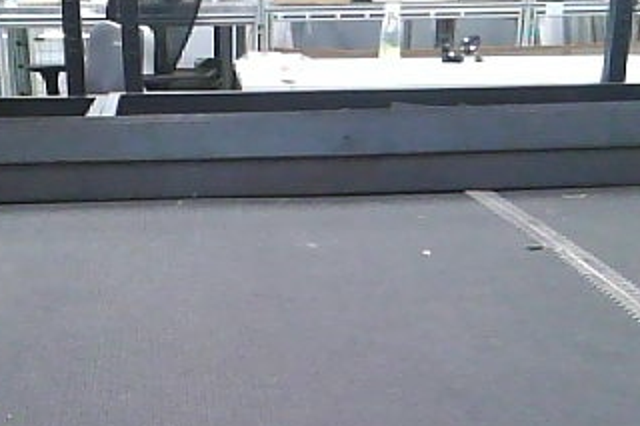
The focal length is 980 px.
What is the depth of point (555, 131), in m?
0.976
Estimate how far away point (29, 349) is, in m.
0.615
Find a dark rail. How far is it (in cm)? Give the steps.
Pixel: (307, 153)
Edge pixels: (327, 112), (330, 194)
Apparent size = √((330 − 327)² + (194 − 112)²) = 82 px
Physical size ≈ 8.0 cm
Depth = focal length × physical size / apparent size = 980 × 8.0 / 82 = 95.6 cm
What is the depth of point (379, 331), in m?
0.638
